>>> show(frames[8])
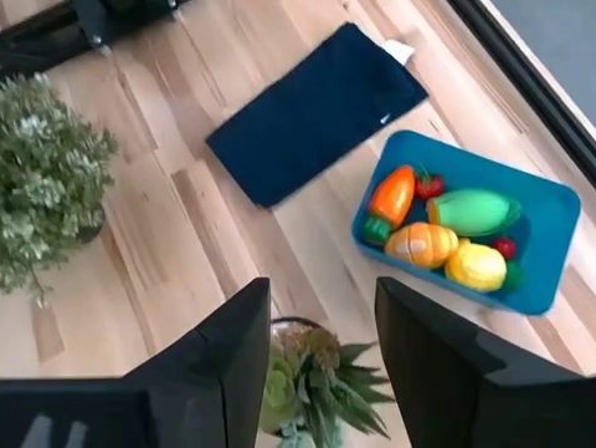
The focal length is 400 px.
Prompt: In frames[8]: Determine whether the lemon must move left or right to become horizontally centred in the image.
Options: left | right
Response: left

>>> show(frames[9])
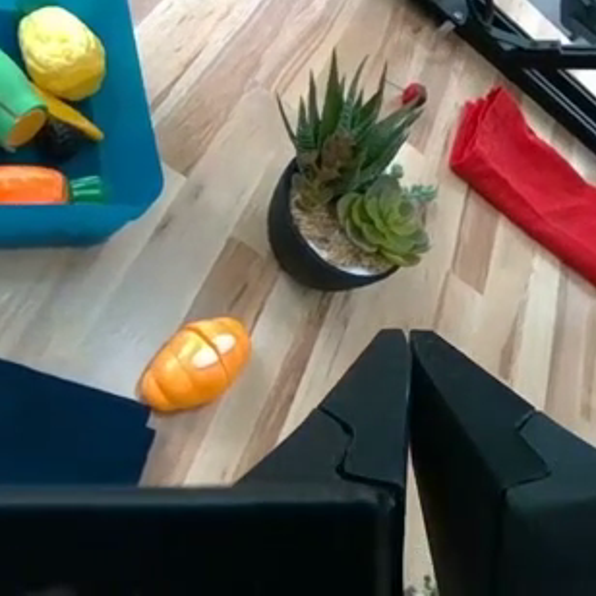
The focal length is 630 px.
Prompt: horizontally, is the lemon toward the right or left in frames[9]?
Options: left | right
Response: left

